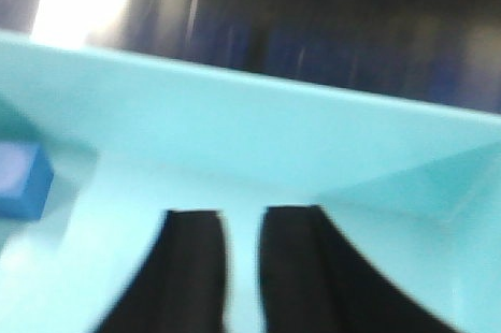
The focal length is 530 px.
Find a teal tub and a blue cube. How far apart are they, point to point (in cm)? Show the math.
Teal tub: at (213, 120), depth: about 29.2 cm
Blue cube: at (10, 177), depth: about 30.9 cm
Offset across the image: about 12.3 cm
Depth offset = 30.9 - 29.2 = 1.7 cm
Straight-line distance = sqrt(offset across the image^2 + depth offset^2) = sqrt(12.3^2 + 1.7^2) = 12.4 cm
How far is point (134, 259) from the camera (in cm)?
31.6
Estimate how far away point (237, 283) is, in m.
0.306
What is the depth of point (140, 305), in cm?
7.8
